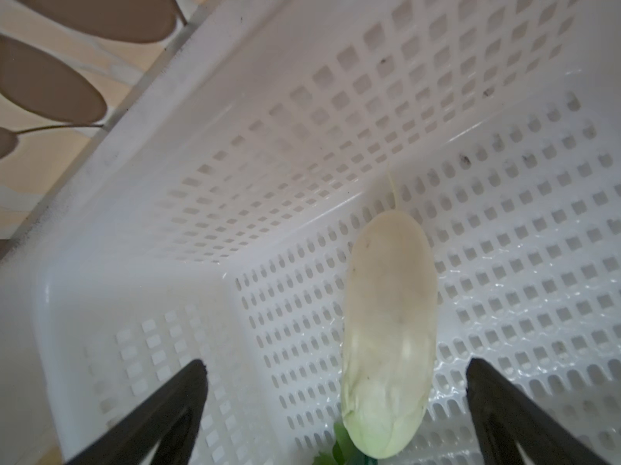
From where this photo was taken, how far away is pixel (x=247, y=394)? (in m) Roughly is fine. 0.22 meters
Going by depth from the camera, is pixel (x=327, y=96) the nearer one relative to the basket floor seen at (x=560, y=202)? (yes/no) yes
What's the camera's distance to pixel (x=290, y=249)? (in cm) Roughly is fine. 21 centimeters
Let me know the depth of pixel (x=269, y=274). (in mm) 215 millimeters
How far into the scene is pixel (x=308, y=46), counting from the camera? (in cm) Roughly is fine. 8 centimeters
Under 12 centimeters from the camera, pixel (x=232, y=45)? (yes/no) no
